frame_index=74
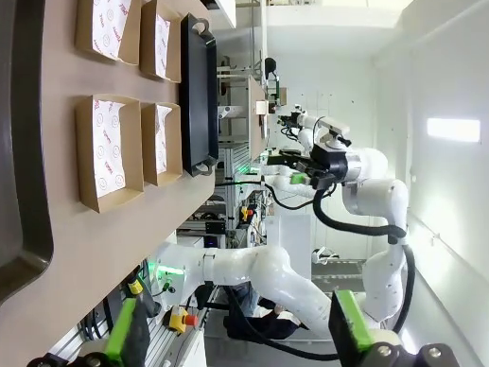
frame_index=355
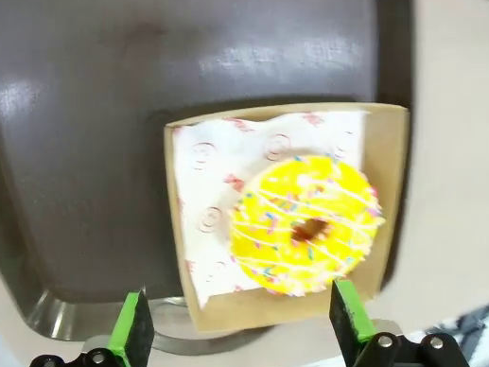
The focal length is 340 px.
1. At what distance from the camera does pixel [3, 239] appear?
0.6 feet.
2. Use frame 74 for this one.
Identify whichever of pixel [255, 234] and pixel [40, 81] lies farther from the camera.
Pixel [255, 234].
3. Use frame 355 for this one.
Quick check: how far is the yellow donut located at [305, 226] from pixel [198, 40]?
0.4 feet.
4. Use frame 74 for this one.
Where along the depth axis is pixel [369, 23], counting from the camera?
12.8 feet.
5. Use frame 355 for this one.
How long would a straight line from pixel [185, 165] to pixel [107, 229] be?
0.3 feet.
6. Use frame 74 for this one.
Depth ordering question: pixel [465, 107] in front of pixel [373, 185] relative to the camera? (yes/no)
No.
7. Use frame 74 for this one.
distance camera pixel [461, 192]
8.8 feet.
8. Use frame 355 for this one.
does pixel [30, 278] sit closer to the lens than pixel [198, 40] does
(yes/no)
No.
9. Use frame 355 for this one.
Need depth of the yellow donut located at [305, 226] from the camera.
0.6 feet.
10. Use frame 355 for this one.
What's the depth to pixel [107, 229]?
0.7 feet.
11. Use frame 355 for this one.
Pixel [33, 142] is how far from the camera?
0.6 feet.
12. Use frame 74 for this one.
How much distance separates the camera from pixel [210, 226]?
9.0 feet.
